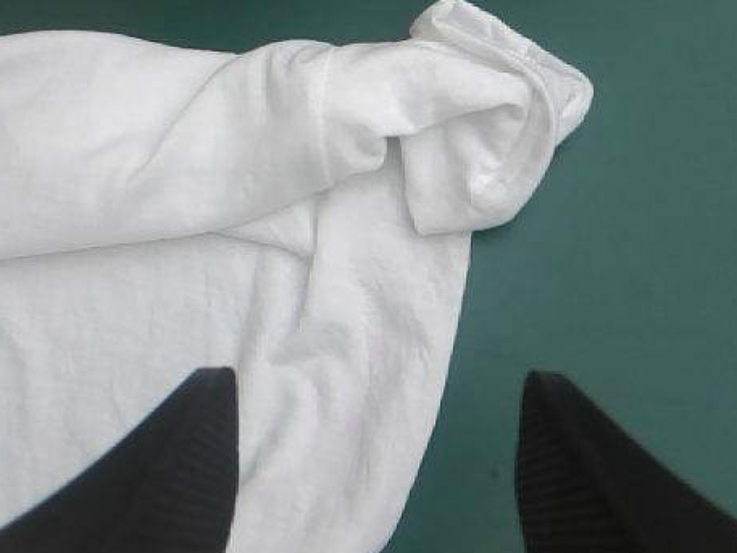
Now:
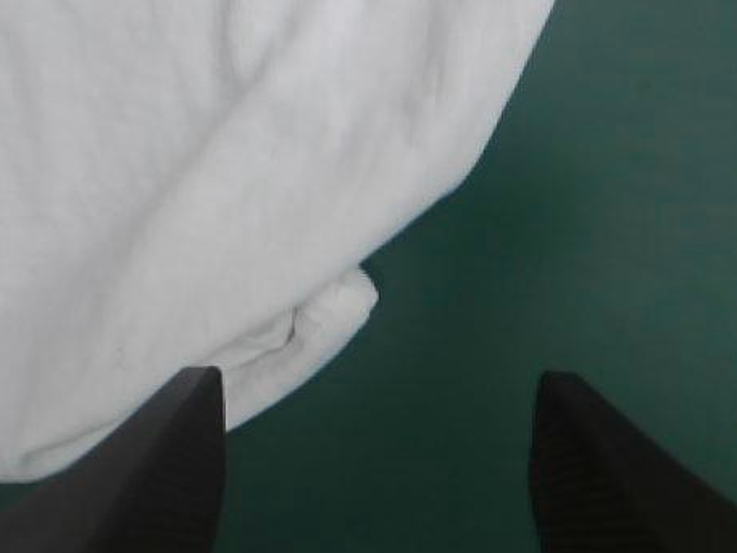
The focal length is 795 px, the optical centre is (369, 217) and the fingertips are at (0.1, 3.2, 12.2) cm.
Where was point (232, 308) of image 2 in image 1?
out of view
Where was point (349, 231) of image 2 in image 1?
out of view
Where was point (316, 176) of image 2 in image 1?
[289, 546]
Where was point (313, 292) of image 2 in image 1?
out of view
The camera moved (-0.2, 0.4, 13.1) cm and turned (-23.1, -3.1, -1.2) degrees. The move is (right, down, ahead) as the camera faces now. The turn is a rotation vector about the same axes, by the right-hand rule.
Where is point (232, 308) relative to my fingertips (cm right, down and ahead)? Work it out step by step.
Same point in image 1: out of view, so can't triangulate
Depth ≈ 23.2 cm
Right of the camera = (x - centre x) × depth / focal length = (232 - 369) × 23.2 / 795 = -4.0 cm
Down from the camera = (y - centre y) × depth / focal length = (308 - 217) × 23.2 / 795 = 2.7 cm
Offset = (right, down, depth) - fingertips = (-4.0, 2.7, 23.2) - (0.1, 3.2, 12.2) = (-4.1, -0.5, 11.0) cm
If I closed now, would that point be between the fingertips? no
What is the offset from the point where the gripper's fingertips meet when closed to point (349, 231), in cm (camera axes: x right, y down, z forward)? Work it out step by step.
Same point in image 1: out of view, so can't triangulate
Depth ≈ 22.4 cm
Right of the camera = (x - centre x) × depth / focal length = (349 - 369) × 22.4 / 795 = -0.6 cm
Down from the camera = (y - centre y) × depth / focal length = (231 - 217) × 22.4 / 795 = 0.4 cm
Offset = (right, down, depth) - fingertips = (-0.6, 0.4, 22.4) - (0.1, 3.2, 12.2) = (-0.7, -2.8, 10.2) cm
If I closed now, would that point be between the fingertips? no
